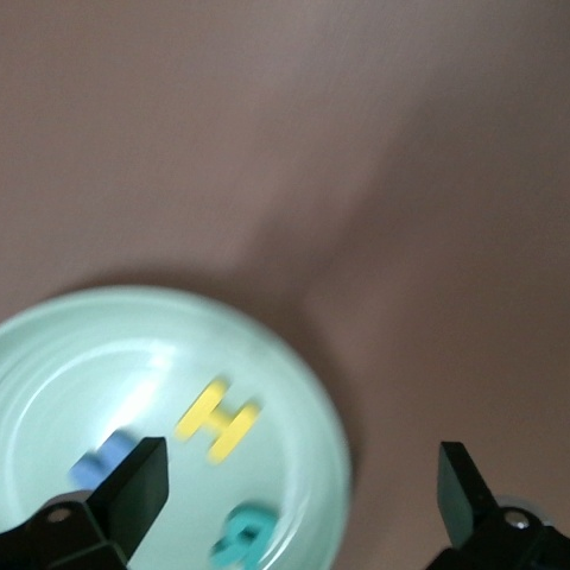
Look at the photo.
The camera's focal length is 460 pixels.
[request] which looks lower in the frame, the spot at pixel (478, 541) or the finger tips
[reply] the spot at pixel (478, 541)
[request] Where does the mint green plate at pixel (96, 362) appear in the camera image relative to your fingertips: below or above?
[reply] above
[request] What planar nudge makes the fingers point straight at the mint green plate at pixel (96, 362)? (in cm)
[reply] left by 10.5 cm, up by 2.2 cm
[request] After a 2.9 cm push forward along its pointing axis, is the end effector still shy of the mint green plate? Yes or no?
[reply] yes
